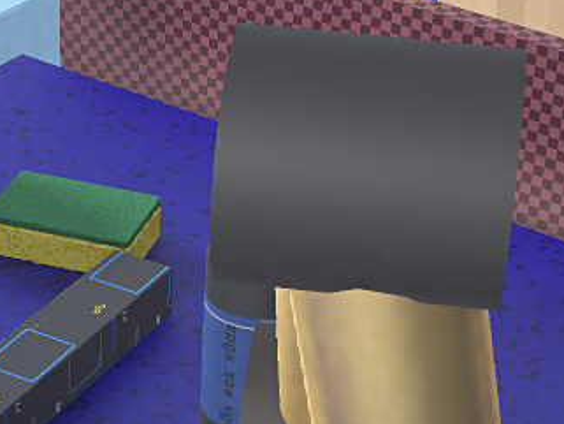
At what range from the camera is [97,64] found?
5.674ft

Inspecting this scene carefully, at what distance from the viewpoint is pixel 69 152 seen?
1540mm

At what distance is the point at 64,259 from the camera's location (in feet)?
4.560

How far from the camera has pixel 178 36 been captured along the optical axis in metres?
1.669

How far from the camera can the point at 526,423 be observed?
1.267 meters

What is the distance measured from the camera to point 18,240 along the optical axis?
139.4cm

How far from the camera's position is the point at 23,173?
4.736 feet

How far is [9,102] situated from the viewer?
1.605 meters
